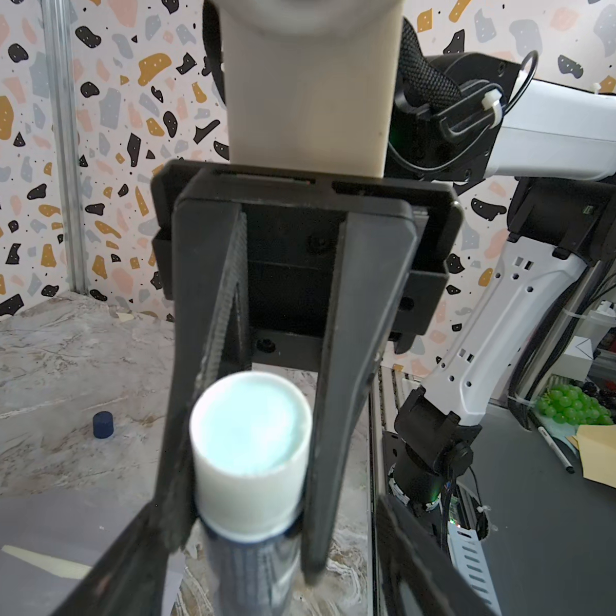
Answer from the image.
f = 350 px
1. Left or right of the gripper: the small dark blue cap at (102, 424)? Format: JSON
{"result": "left"}
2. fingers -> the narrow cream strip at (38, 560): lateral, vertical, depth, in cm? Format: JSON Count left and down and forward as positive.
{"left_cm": 22.7, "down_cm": 25.5, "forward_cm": 14.7}
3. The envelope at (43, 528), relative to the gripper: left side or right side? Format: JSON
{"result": "left"}
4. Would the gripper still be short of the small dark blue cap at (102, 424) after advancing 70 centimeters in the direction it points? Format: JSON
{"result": false}
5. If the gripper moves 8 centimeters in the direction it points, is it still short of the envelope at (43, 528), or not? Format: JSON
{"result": true}
